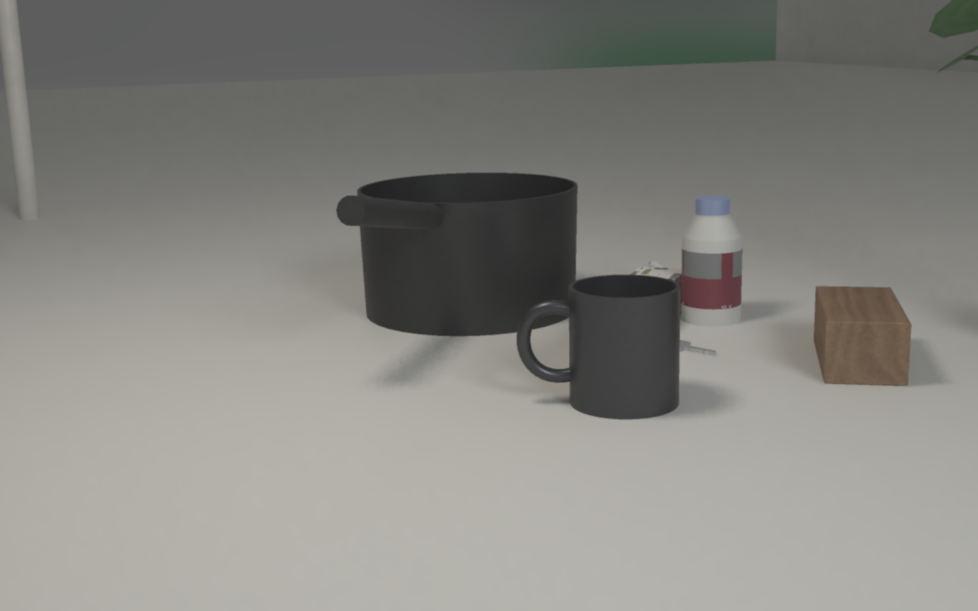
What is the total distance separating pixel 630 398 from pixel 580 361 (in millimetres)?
43

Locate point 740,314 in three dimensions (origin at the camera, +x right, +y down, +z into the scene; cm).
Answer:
(22.1, 0.8, 108.8)

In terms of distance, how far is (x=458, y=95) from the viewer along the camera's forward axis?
13.520ft

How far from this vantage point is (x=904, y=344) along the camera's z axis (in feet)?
2.90

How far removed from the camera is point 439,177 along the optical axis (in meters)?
1.22

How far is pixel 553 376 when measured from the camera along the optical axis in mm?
864

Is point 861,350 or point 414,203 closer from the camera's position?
point 861,350

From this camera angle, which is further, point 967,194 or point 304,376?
point 967,194

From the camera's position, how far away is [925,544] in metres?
0.63

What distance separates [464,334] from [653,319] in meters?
0.27

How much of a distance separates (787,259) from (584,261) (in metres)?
0.22

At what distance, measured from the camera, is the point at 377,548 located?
0.64 meters

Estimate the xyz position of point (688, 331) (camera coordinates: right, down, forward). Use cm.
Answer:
(17.0, 2.2, 105.6)

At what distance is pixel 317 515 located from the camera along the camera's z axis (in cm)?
68.7

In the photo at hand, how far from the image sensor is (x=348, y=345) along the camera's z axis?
103.9 cm

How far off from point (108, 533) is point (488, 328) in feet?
1.48

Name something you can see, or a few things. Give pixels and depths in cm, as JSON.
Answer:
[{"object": "mug", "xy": [615, 345], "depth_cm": 82.4}, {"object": "block", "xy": [861, 336], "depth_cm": 88.9}]

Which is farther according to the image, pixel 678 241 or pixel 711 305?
pixel 678 241
